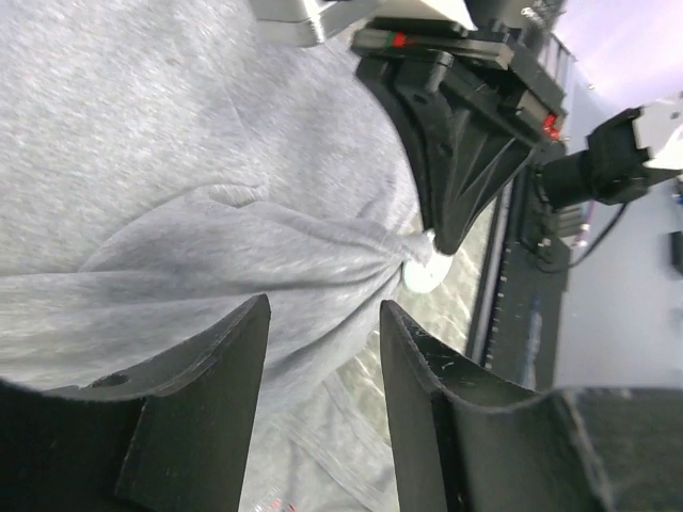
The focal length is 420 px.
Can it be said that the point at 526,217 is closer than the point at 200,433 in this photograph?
No

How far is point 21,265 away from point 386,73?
0.744ft

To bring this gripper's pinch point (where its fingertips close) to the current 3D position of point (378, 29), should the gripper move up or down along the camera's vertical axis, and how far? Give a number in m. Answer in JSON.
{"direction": "up", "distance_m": 0.123}

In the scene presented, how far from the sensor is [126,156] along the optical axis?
280 mm

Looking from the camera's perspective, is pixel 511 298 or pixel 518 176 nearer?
pixel 511 298

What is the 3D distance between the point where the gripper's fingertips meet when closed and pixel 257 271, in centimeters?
14.8

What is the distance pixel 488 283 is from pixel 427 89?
0.344 m

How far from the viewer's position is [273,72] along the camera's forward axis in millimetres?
359

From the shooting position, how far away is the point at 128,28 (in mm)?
291

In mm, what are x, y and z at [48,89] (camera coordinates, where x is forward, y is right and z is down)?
(259, -183, -106)

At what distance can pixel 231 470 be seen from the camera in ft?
0.338

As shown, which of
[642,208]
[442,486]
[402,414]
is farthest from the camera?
[642,208]

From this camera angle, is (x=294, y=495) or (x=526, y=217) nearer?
(x=294, y=495)

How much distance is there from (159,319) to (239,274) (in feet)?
0.189

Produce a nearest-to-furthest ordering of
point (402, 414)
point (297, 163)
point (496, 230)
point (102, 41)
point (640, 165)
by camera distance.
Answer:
1. point (402, 414)
2. point (102, 41)
3. point (297, 163)
4. point (640, 165)
5. point (496, 230)

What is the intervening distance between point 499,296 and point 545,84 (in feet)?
1.051

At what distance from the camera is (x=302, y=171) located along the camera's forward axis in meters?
0.357

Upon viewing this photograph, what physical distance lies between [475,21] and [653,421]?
7.44 inches

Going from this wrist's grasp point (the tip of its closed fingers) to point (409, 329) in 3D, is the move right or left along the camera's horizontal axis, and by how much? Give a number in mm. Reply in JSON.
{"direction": "right", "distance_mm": 24}

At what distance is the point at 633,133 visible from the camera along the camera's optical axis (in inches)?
16.88

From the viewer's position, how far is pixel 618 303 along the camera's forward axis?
628 millimetres

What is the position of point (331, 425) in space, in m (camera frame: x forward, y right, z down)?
(0.332, -0.007, 0.132)

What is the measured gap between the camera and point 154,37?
0.301 meters

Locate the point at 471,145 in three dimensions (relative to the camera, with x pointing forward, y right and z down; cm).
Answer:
(21.9, 6.9, -6.0)

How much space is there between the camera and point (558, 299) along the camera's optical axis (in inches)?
20.96

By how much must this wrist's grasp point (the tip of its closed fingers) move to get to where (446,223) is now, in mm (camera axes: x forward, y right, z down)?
(92, 67, -38)

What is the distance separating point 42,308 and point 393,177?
0.307 metres
